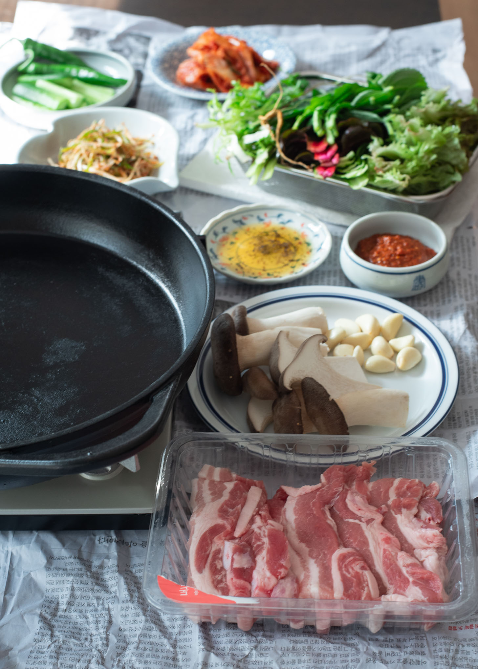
### What depth does the camera see the plate of kimchi at x=219, y=60 at?
(A) 0.98 metres
(B) 0.50 metres
(C) 1.94 metres
(A)

### What's the z-distance of the sliced pork meat at x=318, y=539 from the camera?
(A) 1.11 metres
(B) 0.29 metres
(C) 0.57 metres
(C)

### Next: depth of the spot at x=308, y=446 minus depth of the spot at x=67, y=466.
(A) 0.22 metres
(B) 0.11 metres
(B)

### Am I right that the spot at x=20, y=88 is closer to the camera than the spot at x=251, y=529, or not?
(A) Yes
(B) No
(B)

### What is the Euclidean distance between the plate of kimchi at x=219, y=60 and the sliced pork meat at x=318, y=539?
(A) 0.63 metres
(B) 1.32 metres
(C) 0.30 metres
(D) 2.75 metres
(A)

